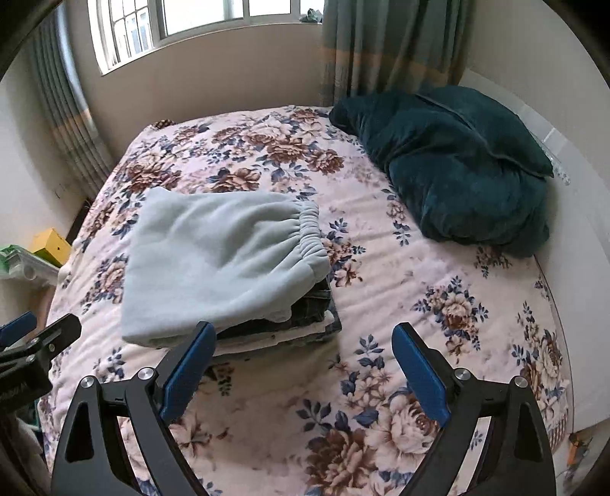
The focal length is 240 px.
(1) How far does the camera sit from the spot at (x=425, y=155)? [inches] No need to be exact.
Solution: Around 24 inches.
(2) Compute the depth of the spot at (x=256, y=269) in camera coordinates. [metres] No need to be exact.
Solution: About 0.29 metres.
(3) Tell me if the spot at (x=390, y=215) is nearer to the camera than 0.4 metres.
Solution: no
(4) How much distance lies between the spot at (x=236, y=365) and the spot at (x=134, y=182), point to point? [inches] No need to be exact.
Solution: The distance is about 34 inches.
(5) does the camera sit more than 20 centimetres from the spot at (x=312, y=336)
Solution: yes
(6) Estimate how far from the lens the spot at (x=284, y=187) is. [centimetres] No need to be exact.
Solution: Somewhere near 72 centimetres.
